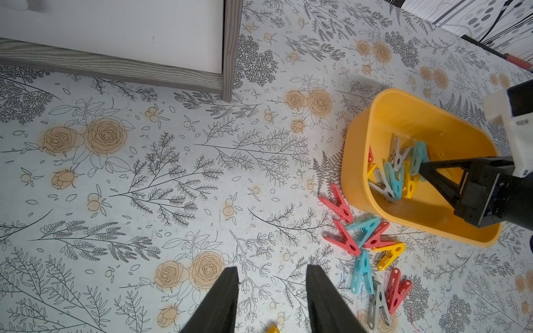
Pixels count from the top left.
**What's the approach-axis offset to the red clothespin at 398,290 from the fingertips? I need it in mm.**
~104 millimeters.

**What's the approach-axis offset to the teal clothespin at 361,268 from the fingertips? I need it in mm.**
~106 millimeters.

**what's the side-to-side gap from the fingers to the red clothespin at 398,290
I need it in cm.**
Right by 19.0 centimeters.

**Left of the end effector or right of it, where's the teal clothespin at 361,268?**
Right.

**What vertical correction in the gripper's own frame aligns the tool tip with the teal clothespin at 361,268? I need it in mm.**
Down by 144 millimeters.

